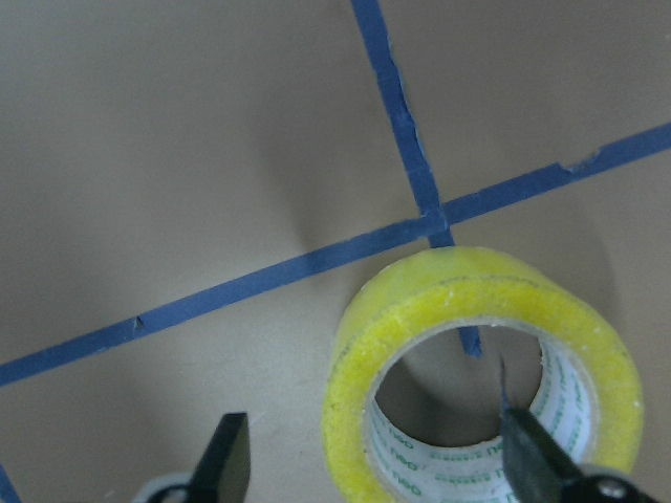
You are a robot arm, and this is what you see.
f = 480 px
How much space is there between your fingertips and the tape seen at (419,305)? In inches, please. Just the number.
1.7
